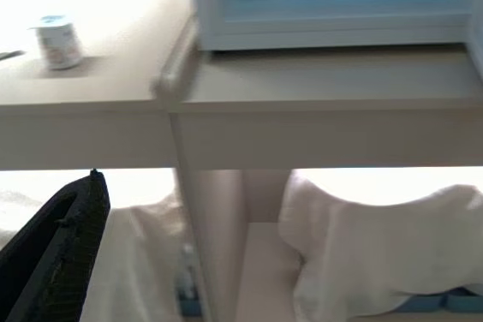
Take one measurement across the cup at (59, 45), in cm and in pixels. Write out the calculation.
Physical span ≈ 6.8 cm
Edge pixels: (49, 15), (67, 68)
Span in pixels = √((67 - 49)² + (68 - 15)²) = 56 px
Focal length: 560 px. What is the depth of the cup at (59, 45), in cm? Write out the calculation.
Distance = focal length × physical span / span in pixels = 560 × 6.8 / 56 = 68.0 cm
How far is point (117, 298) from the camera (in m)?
0.975
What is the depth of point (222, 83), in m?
0.683
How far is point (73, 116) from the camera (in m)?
0.675
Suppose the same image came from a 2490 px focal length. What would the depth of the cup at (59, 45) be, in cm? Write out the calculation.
Distance = focal length × physical span / span in pixels = 2490 × 6.8 / 56 = 302.4 cm
